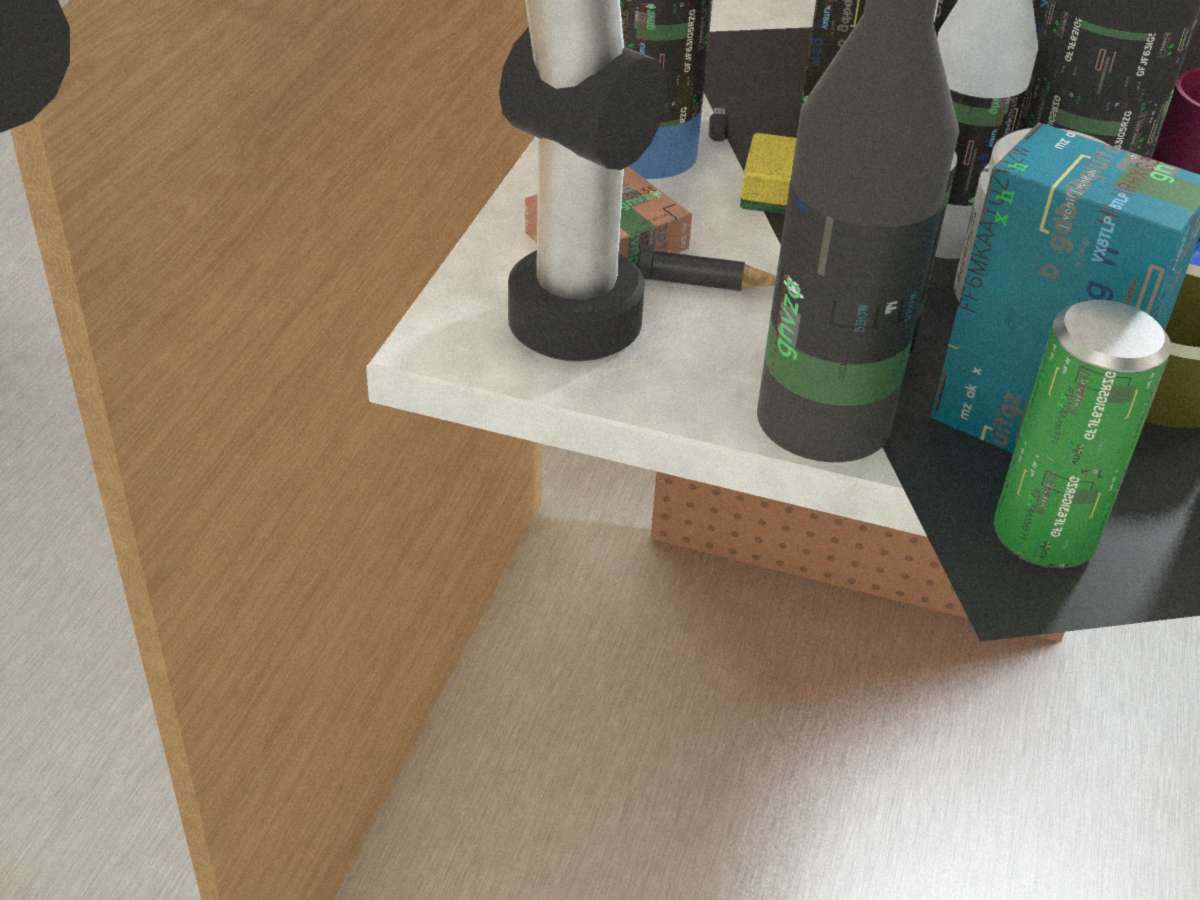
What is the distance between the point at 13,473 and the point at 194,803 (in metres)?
1.072

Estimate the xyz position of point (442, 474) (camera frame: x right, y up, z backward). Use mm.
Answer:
(-176, -27, -1627)

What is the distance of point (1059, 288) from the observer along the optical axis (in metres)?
0.734

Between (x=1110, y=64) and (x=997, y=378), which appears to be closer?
(x=997, y=378)

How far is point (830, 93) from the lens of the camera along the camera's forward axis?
679 millimetres

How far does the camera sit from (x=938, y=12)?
101.9 centimetres

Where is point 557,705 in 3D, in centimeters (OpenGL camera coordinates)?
(-5.3, -32.0, -182.5)

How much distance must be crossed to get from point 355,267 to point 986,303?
0.648 meters

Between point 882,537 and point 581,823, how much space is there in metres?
0.557

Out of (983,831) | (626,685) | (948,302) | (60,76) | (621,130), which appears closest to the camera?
(60,76)

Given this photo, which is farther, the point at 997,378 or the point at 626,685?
the point at 626,685

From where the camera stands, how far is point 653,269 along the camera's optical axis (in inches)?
35.70

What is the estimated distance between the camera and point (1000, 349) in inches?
30.45

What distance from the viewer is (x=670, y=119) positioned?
0.985 m

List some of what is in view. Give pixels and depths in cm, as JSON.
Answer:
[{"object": "marker", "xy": [701, 271], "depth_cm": 90.3}, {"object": "box", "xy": [1056, 258], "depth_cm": 72.6}]

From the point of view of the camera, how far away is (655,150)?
998 millimetres

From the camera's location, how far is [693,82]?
97.8cm

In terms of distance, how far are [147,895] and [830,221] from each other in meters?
1.241
